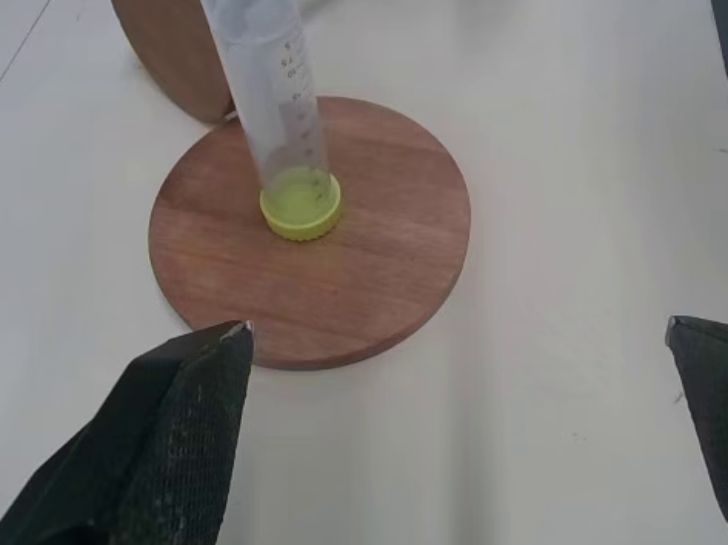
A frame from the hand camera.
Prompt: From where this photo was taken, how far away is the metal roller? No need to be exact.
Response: Can't see any metal roller

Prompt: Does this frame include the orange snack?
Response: Nope

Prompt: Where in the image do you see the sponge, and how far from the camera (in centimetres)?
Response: Not in view

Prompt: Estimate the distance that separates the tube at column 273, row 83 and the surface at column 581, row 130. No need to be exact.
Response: 17 cm

